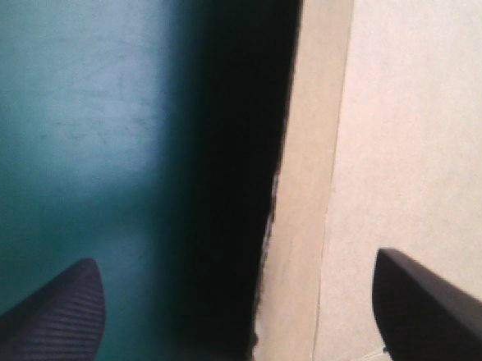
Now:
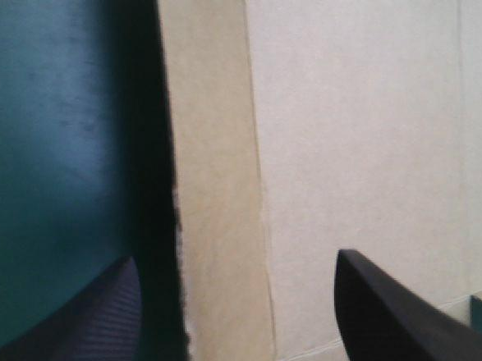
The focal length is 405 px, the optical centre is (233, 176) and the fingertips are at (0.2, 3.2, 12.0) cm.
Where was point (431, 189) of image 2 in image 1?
[477, 212]
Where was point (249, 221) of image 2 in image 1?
[317, 221]
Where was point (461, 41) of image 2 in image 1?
out of view
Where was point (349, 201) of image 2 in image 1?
[406, 213]
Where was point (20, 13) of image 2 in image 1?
out of view
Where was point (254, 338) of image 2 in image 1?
[300, 345]
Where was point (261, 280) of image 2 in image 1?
[315, 285]
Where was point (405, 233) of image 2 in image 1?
[447, 252]
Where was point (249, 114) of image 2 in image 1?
[337, 110]
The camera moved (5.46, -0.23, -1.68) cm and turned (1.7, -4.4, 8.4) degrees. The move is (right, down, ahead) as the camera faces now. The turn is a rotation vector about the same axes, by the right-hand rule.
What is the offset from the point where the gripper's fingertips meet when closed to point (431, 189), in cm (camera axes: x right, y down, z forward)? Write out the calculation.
Same point in image 1: (477, 212)
Lens distortion: small
With the camera's turn undone = (477, 212) rotated by (-1.7, 4.4, -8.4) degrees = (526, 186)
Disparity in x = 526 - 431 = 95 px
Pixels from centre = 526 - 233 = 293 px
Depth = (focal length * move right - pixels from centre * move ahead) / disparity = (405 * 5.46 - 293 * (-1.68)) / 95 = (2211.3 - (-492.24)) / 95 = 2703.54 / 95 = 28.5 cm
Right of the camera = (x - centre x) * depth / focal length = (431 - 233) * 28.5 / 405 = 13.9 cm
Down from the camera = (y - centre y) * depth / focal length = (189 - 176) * 28.5 / 405 = 0.9 cm
Offset = (right, down, depth) - fingertips = (13.9, 0.9, 28.5) - (0.2, 3.2, 12.0) = (13.7, -2.3, 16.5) cm
Is that point where the fingertips would close? no
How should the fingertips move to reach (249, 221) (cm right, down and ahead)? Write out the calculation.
Same point in image 1: (317, 221)
Lens distortion: small
With the camera's turn undone = (317, 221) rotated by (-1.7, 4.4, -8.4) degrees = (357, 219)
Disparity in x = 357 - 249 = 108 px
Pixels from centre = 357 - 233 = 124 px
Depth = (focal length * move right - pixels from centre * move ahead) / disparity = (405 * 5.46 - 124 * (-1.68)) / 108 = (2211.3 - (-208.32)) / 108 = 2419.62 / 108 = 22.4 cm
Right of the camera = (x - centre x) * depth / focal length = (249 - 233) * 22.4 / 405 = 0.9 cm
Down from the camera = (y - centre y) * depth / focal length = (221 - 176) * 22.4 / 405 = 2.5 cm
Offset = (right, down, depth) - fingertips = (0.9, 2.5, 22.4) - (0.2, 3.2, 12.0) = (0.7, -0.7, 10.4) cm
Is that point where the fingertips would close? no
